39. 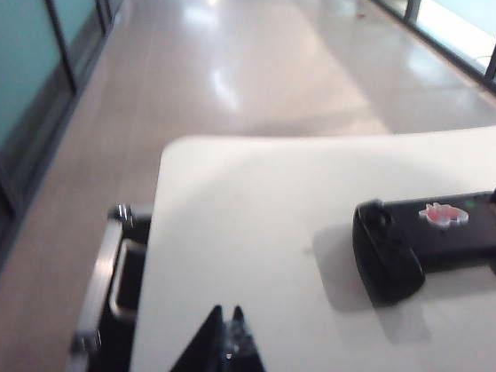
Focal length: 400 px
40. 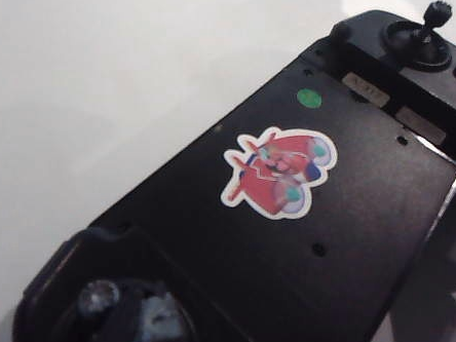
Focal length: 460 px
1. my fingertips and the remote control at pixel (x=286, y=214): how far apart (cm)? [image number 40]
7.0
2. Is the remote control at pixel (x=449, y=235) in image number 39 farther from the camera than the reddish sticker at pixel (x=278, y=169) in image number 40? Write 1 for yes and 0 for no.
1
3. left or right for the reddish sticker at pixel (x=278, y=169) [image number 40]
right
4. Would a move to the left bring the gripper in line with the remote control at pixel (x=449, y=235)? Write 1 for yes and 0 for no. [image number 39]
0
